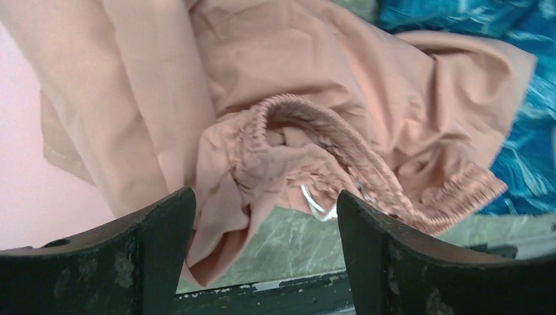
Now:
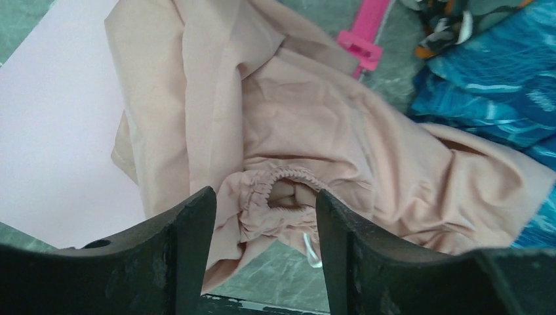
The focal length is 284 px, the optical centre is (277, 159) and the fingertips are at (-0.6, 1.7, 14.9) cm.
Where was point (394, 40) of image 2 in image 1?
out of view
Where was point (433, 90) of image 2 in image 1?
out of view
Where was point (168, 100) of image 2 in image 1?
[96, 52]
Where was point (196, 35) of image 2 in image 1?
out of view
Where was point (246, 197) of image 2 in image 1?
[235, 148]
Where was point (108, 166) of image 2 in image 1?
[44, 169]
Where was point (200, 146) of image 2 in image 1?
[156, 102]
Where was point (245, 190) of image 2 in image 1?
[231, 140]
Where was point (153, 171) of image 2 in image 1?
[104, 150]
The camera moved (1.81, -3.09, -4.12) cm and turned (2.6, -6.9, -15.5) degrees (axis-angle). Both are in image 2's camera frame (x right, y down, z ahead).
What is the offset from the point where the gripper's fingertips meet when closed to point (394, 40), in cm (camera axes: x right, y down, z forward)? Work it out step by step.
Match in image 1: out of view, so can't triangulate
Depth by eye ~ 30.4 cm
Right of the camera ~ 12.7 cm
Down from the camera ~ -12.9 cm
Offset = (right, down, depth) - fingertips = (12.7, -12.9, 30.4) - (-0.6, 1.7, 14.9) = (13.3, -14.6, 15.5) cm
Between the fingers? no
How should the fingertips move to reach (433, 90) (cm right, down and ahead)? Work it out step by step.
Match in image 1: out of view, so can't triangulate
Depth by eye ~ 28.5 cm
Right of the camera ~ 15.9 cm
Down from the camera ~ -6.9 cm
Offset = (right, down, depth) - fingertips = (15.9, -6.9, 28.5) - (-0.6, 1.7, 14.9) = (16.5, -8.6, 13.6) cm
Between the fingers? no
